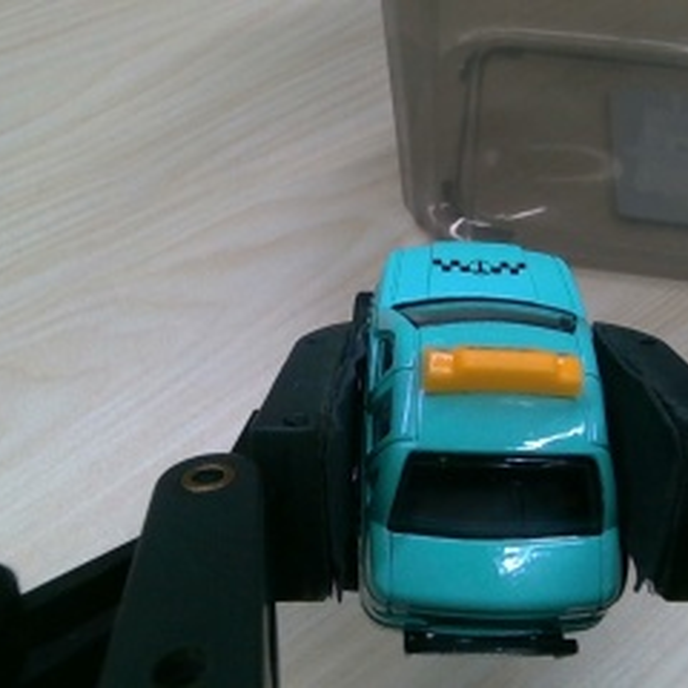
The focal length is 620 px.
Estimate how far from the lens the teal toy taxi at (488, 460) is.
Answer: 8.0 centimeters.
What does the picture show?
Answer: A black gripper holds a teal toy car with an orange roof piece above a light wood-grain surface, near a clear plastic container.
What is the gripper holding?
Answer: It is holding a teal toy car.
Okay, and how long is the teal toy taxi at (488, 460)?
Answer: 6.1 centimeters.
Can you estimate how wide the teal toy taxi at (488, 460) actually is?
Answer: 3.2 centimeters.
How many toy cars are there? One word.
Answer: One
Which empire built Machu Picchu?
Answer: The Inca Empire built Machu Picchu.
